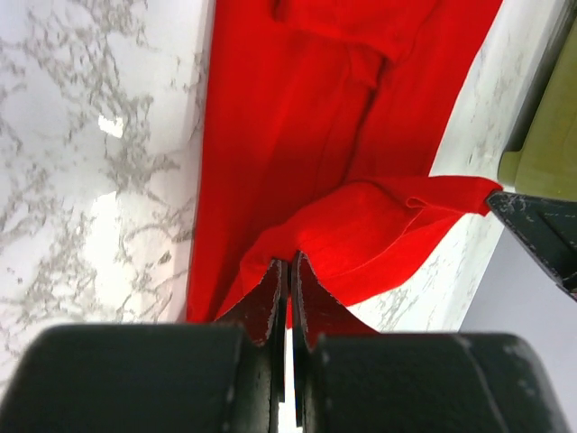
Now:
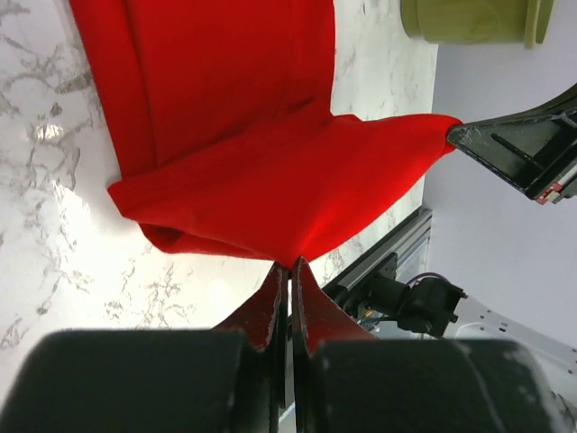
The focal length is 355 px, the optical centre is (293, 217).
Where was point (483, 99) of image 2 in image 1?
hidden
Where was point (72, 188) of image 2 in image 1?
hidden
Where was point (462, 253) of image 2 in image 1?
hidden
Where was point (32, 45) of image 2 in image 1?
[168, 198]
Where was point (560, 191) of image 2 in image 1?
out of view
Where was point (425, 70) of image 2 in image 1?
hidden
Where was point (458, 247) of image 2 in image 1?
hidden
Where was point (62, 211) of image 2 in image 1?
hidden
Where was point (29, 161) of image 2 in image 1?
[121, 307]
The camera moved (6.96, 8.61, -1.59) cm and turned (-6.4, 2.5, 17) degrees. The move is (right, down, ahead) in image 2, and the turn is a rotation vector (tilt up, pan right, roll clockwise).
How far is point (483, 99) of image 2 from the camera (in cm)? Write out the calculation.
Same point in image 1: hidden, so can't triangulate
Depth by eye ≈ 67.6 cm
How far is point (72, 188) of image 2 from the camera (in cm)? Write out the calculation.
Same point in image 1: hidden, so can't triangulate
Depth by eye ≈ 22.6 cm
